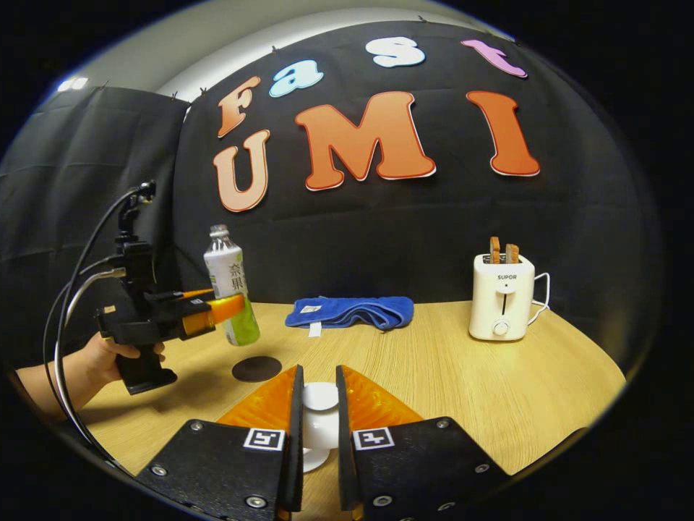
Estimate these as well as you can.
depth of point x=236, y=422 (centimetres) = 7
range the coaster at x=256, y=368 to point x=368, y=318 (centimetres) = 28
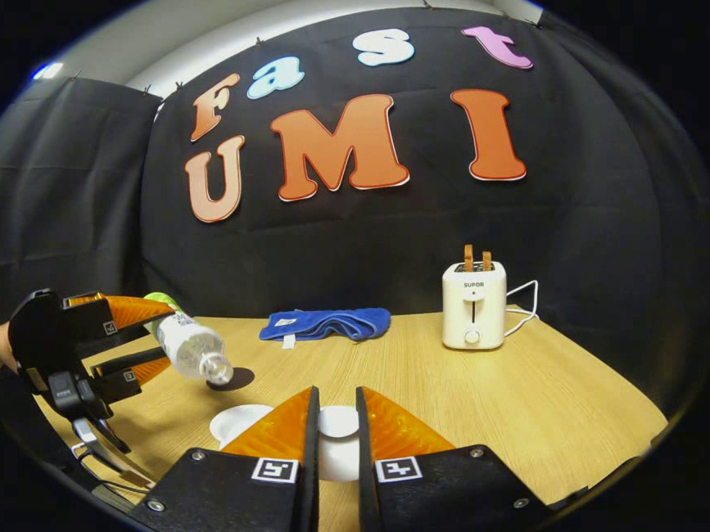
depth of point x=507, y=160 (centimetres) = 48
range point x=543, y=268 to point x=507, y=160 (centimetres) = 30
